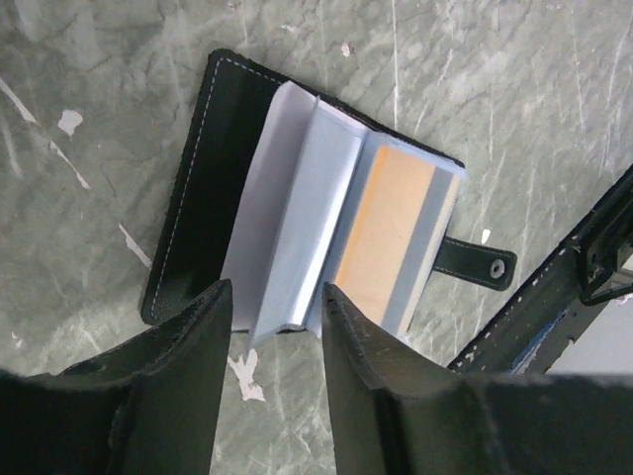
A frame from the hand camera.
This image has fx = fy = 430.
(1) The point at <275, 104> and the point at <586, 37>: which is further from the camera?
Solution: The point at <586, 37>
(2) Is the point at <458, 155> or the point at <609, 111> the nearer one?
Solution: The point at <458, 155>
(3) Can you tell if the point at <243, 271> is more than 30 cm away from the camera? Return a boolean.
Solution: False
